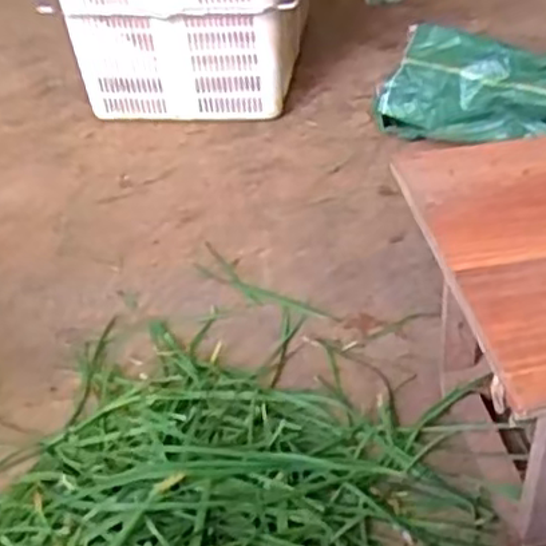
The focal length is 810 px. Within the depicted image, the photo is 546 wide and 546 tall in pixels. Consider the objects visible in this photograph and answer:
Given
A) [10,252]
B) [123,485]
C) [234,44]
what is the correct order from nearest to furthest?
[123,485] < [10,252] < [234,44]

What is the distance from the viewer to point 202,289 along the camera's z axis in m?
1.202

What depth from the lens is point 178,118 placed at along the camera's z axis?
1.579 meters

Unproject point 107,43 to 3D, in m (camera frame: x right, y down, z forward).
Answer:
(-0.299, -0.416, 1.464)

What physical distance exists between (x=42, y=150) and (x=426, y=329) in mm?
821

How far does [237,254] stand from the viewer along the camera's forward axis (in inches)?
49.80

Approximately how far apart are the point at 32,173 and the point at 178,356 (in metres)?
0.573

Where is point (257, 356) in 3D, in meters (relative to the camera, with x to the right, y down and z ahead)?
(-0.020, 0.111, 1.095)

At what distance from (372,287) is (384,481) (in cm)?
35.5

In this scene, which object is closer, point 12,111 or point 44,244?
point 44,244

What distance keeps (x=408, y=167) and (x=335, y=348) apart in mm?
321

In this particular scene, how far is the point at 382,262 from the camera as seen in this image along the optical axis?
48.49 inches

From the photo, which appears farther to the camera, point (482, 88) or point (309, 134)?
point (309, 134)

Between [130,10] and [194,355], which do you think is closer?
[194,355]

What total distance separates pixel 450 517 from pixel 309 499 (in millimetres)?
149

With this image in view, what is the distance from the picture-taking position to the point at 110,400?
40.24 inches

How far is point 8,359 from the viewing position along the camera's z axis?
3.693 feet

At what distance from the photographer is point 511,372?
0.630 m

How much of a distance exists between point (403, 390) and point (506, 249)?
1.079 feet

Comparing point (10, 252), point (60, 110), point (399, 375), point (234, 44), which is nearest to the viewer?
point (399, 375)

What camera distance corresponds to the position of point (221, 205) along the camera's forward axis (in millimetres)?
1353

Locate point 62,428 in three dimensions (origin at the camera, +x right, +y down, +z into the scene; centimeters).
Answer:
(-25.1, 18.5, 99.9)

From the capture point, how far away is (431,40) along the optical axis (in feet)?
4.564
